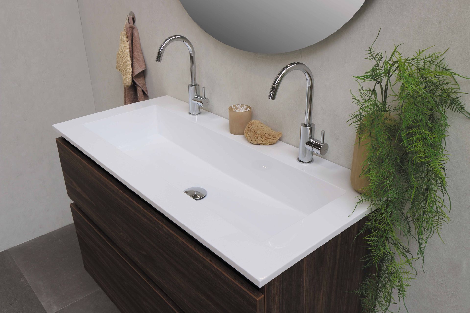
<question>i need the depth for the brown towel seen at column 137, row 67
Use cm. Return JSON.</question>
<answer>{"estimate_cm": 254}</answer>
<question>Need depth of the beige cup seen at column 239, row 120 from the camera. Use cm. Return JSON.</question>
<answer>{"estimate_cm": 207}</answer>
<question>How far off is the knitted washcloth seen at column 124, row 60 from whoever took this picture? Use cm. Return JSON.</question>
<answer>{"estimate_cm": 251}</answer>
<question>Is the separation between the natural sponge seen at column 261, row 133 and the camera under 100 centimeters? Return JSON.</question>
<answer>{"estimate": false}</answer>
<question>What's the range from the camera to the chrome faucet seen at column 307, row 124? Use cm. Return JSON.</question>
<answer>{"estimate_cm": 186}</answer>
